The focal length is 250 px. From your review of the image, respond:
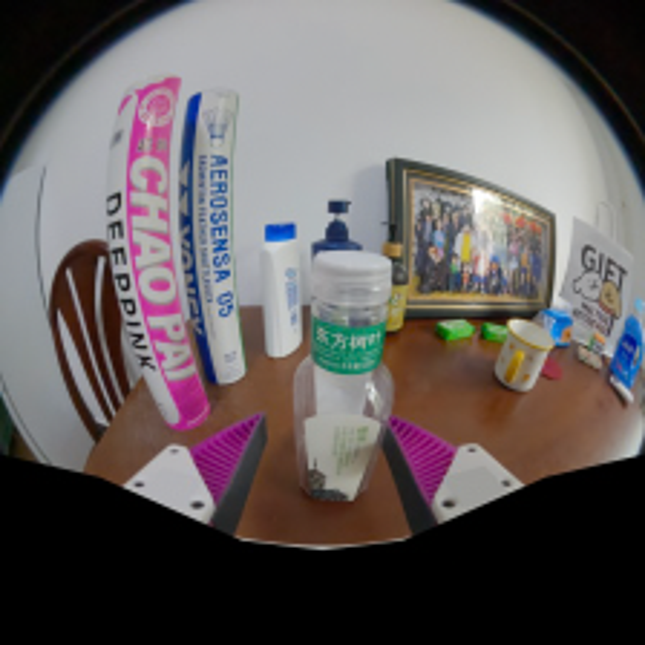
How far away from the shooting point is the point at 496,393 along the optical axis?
30.3 centimetres

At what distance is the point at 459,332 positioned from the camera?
1.456 feet

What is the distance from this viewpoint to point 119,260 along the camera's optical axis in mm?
148

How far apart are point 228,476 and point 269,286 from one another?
0.933ft

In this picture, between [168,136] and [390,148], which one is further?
[390,148]

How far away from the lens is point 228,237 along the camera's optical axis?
0.26 meters

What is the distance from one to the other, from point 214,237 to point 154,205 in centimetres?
9.2

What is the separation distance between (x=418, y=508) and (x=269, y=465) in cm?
19.0

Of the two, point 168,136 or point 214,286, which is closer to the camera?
point 168,136

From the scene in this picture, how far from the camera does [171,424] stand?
0.23 m

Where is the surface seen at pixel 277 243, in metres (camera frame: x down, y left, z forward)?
(-0.104, 0.062, 0.321)

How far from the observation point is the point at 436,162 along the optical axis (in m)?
0.46

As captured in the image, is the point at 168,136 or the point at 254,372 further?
the point at 254,372

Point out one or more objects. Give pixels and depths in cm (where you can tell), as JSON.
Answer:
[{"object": "cup", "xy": [522, 352], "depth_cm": 26.7}, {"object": "dark bottle", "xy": [338, 223], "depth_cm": 36.9}, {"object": "white bottle", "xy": [283, 292], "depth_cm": 35.0}, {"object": "clear bottle", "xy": [346, 375]}, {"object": "brown table", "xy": [548, 433]}, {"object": "chair", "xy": [87, 332]}]

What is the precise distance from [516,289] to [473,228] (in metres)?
0.23

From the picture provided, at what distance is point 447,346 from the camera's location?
0.43 metres

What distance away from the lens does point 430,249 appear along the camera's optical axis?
1.601 feet

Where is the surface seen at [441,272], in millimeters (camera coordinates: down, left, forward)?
(-108, -259, 503)
